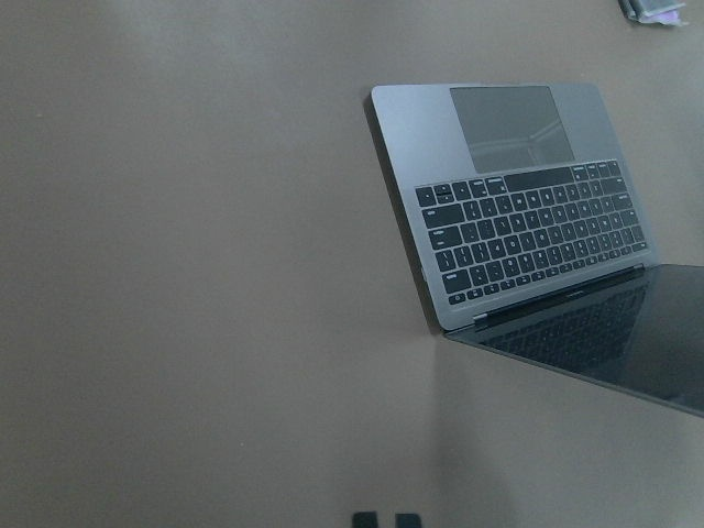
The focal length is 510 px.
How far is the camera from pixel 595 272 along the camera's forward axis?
492 mm

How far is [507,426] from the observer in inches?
16.30

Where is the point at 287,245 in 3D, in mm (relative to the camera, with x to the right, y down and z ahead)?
(-46, -15, 365)

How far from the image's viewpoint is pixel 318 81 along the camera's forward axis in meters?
0.411

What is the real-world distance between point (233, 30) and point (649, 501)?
541 millimetres

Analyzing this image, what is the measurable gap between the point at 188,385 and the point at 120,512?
7.6 centimetres

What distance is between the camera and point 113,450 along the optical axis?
0.288 m

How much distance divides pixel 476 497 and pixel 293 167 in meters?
0.284

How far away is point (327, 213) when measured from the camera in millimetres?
386

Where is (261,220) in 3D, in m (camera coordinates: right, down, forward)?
(-0.064, -0.033, 0.361)

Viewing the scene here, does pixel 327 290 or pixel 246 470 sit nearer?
pixel 246 470

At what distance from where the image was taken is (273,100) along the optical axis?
38.9 cm

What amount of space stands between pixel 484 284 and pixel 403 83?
19.0cm

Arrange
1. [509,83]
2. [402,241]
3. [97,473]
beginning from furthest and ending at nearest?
1. [509,83]
2. [402,241]
3. [97,473]

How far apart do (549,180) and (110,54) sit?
1.268 ft

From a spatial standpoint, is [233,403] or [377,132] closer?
[233,403]

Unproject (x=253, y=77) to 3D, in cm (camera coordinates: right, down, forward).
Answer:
(-7.5, -14.3, 38.6)

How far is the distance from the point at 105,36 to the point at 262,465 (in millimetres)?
301

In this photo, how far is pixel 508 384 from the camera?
42.5cm

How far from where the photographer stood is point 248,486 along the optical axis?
0.315 m

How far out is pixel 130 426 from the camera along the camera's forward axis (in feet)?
0.967

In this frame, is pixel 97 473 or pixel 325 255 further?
pixel 325 255

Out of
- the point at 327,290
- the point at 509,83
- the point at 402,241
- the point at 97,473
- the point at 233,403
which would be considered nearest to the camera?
the point at 97,473
